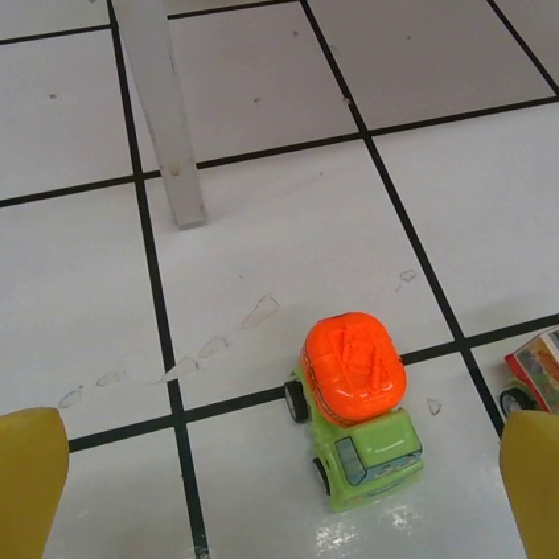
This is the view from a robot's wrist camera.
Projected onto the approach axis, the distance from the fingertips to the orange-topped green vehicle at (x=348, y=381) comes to 4 cm.
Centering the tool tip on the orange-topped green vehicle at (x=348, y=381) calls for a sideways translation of 2 cm to the right.
